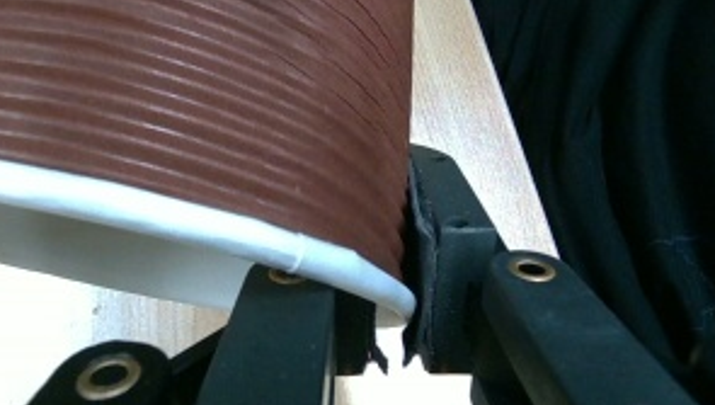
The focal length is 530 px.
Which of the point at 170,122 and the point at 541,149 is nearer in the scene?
the point at 170,122

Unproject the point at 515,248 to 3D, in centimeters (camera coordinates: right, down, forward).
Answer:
(5.6, 1.6, 18.7)

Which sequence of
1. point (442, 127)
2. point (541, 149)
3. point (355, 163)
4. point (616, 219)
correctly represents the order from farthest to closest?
point (541, 149)
point (616, 219)
point (442, 127)
point (355, 163)

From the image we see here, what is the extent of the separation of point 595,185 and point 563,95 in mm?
50

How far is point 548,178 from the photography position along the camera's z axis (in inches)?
9.47

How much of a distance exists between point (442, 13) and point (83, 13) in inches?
7.29

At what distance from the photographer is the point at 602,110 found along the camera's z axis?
9.79 inches

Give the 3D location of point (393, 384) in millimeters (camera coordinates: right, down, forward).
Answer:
(12, 59, 170)

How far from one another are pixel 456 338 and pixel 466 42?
0.16 meters

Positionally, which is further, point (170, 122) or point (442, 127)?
point (442, 127)

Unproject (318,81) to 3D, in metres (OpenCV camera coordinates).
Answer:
(-0.005, -0.016, 0.069)

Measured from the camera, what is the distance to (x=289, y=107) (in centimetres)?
6.4

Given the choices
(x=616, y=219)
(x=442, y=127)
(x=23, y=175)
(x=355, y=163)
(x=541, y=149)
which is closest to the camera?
(x=23, y=175)

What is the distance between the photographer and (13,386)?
0.17 meters

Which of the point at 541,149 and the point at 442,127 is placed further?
the point at 541,149

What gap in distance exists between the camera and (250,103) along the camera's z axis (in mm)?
61

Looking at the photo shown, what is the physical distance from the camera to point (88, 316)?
17.3 cm

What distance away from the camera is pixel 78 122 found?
0.05 m

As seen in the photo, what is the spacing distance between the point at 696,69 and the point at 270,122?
0.23 metres

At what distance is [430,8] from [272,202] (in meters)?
0.18

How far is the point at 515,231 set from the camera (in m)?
0.19

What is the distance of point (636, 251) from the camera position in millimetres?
218
